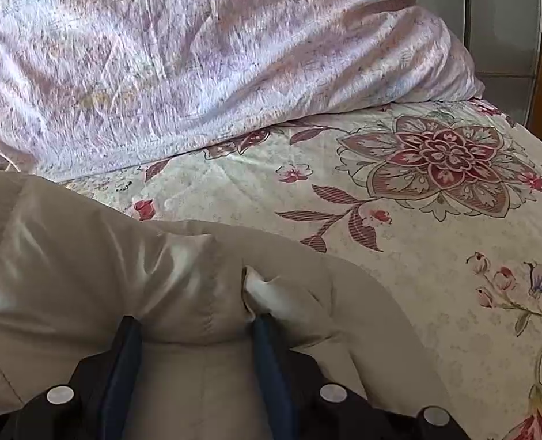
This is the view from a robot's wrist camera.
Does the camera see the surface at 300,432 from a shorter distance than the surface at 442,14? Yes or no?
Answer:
Yes
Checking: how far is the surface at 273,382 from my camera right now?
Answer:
8.9 centimetres
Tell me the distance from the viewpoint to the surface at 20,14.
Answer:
24.6 centimetres
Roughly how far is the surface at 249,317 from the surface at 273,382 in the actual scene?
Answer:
3.2 centimetres
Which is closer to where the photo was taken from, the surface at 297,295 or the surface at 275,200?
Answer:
The surface at 297,295
